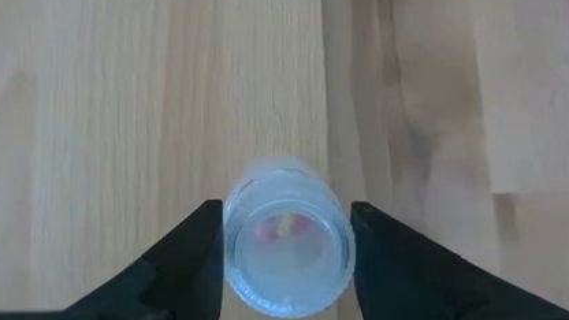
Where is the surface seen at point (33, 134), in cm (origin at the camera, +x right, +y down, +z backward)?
(-10.8, -1.1, -18.0)

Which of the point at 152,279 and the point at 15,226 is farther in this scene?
the point at 15,226

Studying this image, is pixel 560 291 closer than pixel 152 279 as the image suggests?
No

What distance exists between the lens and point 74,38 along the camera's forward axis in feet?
0.603

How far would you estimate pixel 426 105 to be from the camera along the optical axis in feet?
0.706

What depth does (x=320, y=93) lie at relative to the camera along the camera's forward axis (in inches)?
6.86

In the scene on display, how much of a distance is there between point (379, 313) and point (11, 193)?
6.40 inches

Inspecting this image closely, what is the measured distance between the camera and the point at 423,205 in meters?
0.211

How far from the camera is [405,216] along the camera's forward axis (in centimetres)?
21.1

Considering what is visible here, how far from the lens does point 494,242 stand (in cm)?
20.7

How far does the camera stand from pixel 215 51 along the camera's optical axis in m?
0.179

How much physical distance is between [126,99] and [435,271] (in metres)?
0.146

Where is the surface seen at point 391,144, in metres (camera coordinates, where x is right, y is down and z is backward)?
(0.050, -0.008, -0.215)

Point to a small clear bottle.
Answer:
(285, 241)

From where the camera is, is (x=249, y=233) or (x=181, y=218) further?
(x=181, y=218)

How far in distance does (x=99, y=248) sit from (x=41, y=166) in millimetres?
43

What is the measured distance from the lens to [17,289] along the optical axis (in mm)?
174

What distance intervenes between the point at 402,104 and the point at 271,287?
0.464ft
